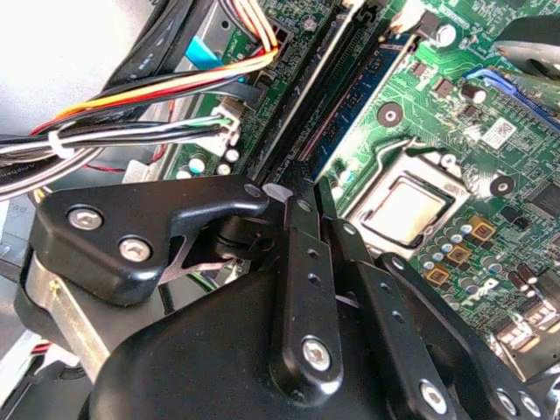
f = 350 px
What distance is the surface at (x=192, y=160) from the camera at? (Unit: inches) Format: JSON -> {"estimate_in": 6.6}
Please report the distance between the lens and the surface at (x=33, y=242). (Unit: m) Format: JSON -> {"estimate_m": 0.073}
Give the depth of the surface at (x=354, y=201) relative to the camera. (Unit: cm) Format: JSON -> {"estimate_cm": 18.4}
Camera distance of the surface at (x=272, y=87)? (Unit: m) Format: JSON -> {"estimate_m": 0.155}
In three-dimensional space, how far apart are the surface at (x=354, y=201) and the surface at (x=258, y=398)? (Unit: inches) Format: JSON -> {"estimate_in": 5.4}
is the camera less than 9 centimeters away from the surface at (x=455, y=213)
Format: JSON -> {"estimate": false}
